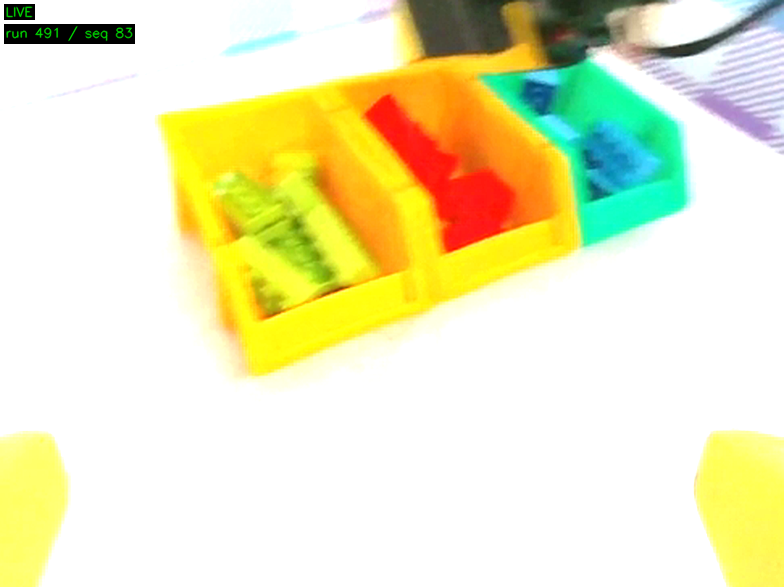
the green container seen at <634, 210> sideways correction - 7.6 inches to the right.
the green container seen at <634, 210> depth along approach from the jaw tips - 14.1 inches.
